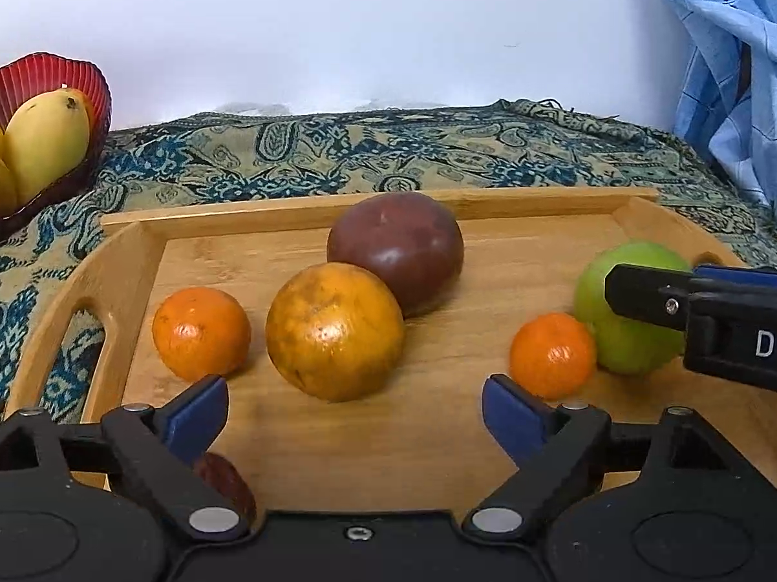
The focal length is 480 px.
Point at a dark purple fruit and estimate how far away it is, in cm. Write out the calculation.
Position in the image: (397, 251)
Opposite edges: (350, 208), (453, 281)
Size in pixels = √((453 − 350)² + (281 − 208)²) = 126 px
Physical size ≈ 5.9 cm
Depth = focal length × physical size / size in pixels = 480 × 5.9 / 126 = 22.5 cm
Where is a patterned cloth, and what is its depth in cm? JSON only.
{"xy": [426, 148], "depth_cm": 41.1}
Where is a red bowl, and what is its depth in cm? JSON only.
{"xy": [38, 83], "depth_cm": 39.9}
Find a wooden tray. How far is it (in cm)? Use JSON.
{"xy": [128, 277], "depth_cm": 23.7}
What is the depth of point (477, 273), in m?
0.255
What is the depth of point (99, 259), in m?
0.225
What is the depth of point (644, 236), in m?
0.275
